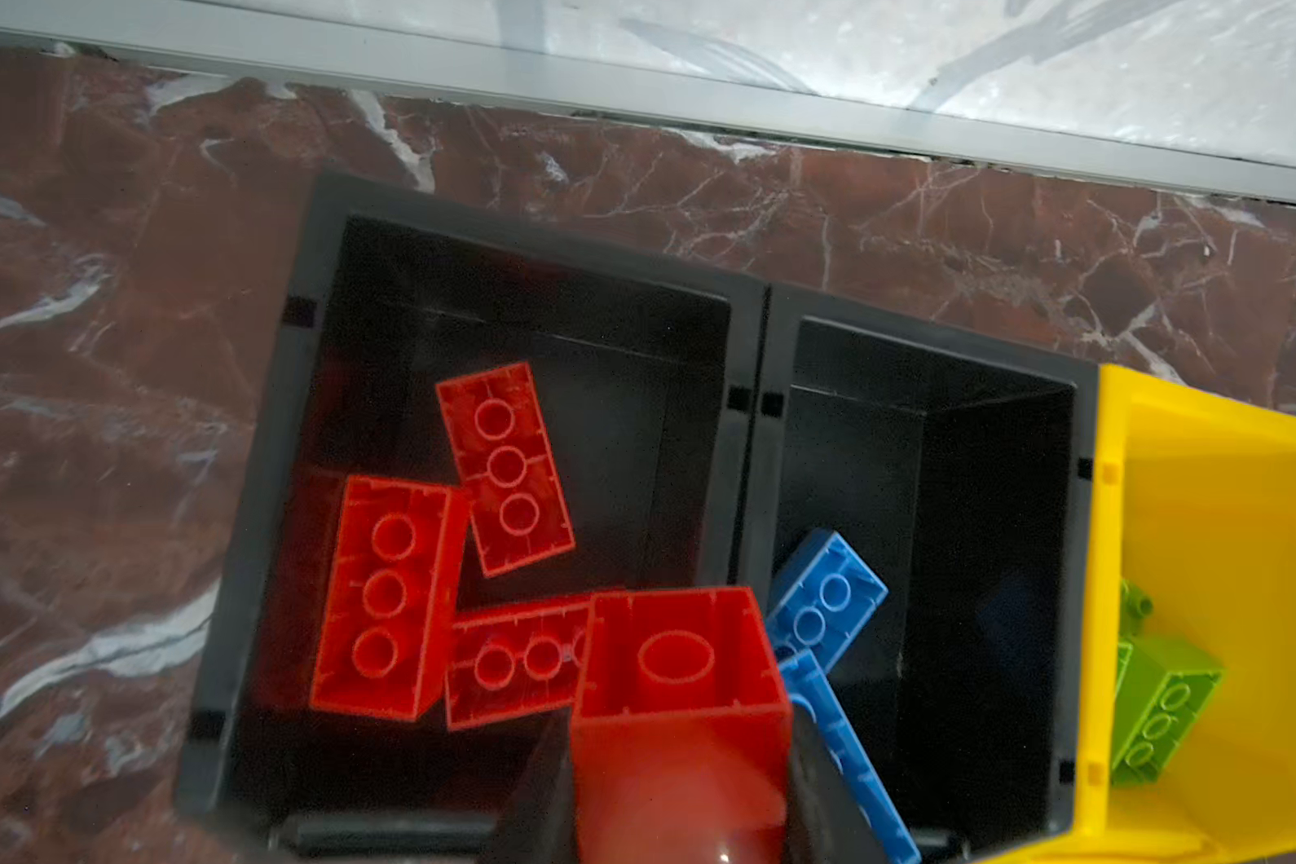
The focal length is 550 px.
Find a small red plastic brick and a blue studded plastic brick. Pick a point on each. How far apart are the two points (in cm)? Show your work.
Small red plastic brick: at (489, 403), depth: about 19.0 cm
Blue studded plastic brick: at (810, 676), depth: about 19.0 cm
Gap across the image: about 14.2 cm
Depth gap = 19.0 - 19.0 = 0.0 cm
Distance = sqrt(gap across the image^2 + depth gap^2) = sqrt(14.2^2 + 0.0^2) = 14.2 cm
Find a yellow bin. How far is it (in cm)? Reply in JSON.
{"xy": [1223, 485], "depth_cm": 22.8}
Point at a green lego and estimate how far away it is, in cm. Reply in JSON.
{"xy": [1169, 685], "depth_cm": 22.3}
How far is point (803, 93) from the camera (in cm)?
27.7
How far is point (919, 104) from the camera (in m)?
0.289
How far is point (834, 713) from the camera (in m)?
0.184
